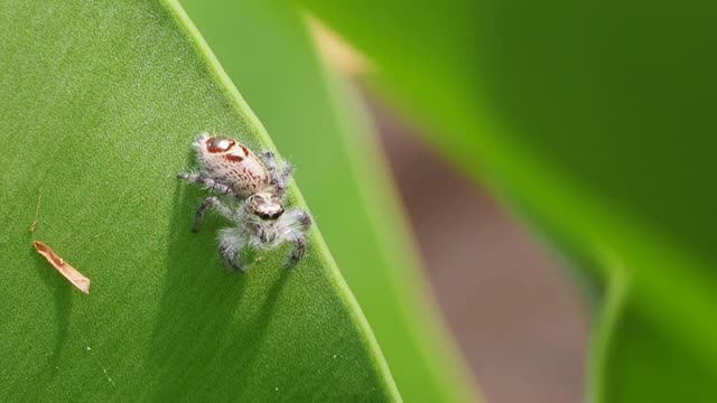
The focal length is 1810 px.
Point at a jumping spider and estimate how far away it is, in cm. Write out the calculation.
Pixel: (247, 199)
Edges: (199, 134), (294, 264)
Size in the image = sqrt((294 - 199)^2 + (264 - 134)^2) = 161 px
Physical size ≈ 1.3 cm
Distance = focal length * physical size / size in the image = 1810 * 1.3 / 161 = 14.6 cm
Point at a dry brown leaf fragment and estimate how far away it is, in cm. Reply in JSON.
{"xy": [64, 268], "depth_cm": 13.0}
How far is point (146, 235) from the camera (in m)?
0.130
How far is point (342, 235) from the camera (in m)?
0.169
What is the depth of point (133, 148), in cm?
12.7
